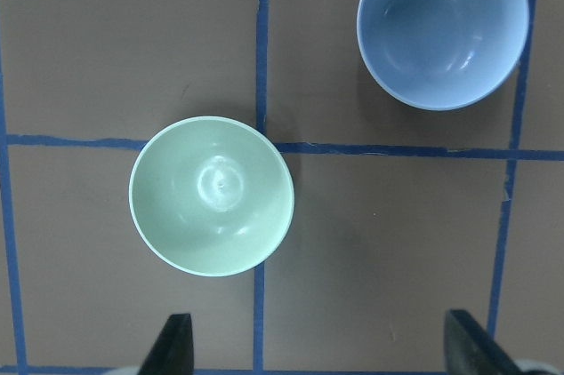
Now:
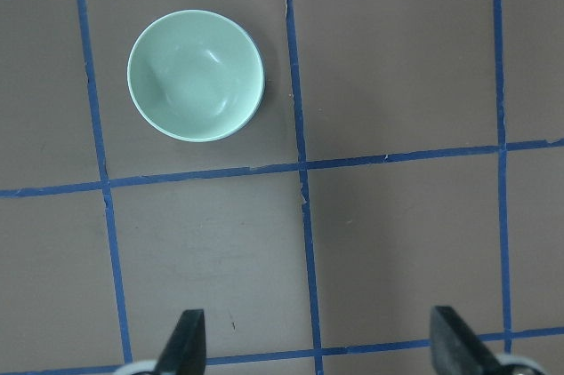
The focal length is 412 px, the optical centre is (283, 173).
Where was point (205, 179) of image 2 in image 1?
[388, 157]
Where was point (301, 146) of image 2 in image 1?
[516, 129]
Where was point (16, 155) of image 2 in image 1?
[149, 96]
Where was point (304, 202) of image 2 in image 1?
[506, 199]
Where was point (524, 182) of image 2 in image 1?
out of view
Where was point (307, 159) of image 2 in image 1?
[520, 146]
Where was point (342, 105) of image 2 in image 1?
out of view
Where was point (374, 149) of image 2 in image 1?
out of view
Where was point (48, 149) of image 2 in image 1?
[193, 94]
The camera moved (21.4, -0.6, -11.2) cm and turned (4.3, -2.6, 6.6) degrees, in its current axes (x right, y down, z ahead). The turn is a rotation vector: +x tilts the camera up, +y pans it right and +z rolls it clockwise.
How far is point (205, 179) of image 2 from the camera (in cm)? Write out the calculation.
Same point in image 1: (388, 157)
Lens distortion: small
Without the rotation = (388, 157) rotated by (-4.3, 2.6, -6.6) degrees = (407, 175)
Parallax in x = 407 - 205 = 202 px
Pixels from centre = 407 - 283 = 124 px
Depth = (focal length · move right - pixels from centre · move ahead) / parallax = (412 · 21.4 - 124 · (-11.2)) / 202 = (8816.8 - (-1388.8)) / 202 = 10205.6 / 202 = 50.5 cm
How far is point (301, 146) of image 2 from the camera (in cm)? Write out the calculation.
Same point in image 1: (516, 129)
Lens distortion: small
Without the rotation = (516, 129) rotated by (-4.3, 2.6, -6.6) degrees = (534, 131)
Parallax in x = 534 - 301 = 233 px
Pixels from centre = 534 - 283 = 251 px
Depth = (focal length · move right - pixels from centre · move ahead) / parallax = (412 · 21.4 - 251 · (-11.2)) / 233 = (8816.8 - (-2811.2)) / 233 = 11628 / 233 = 49.9 cm
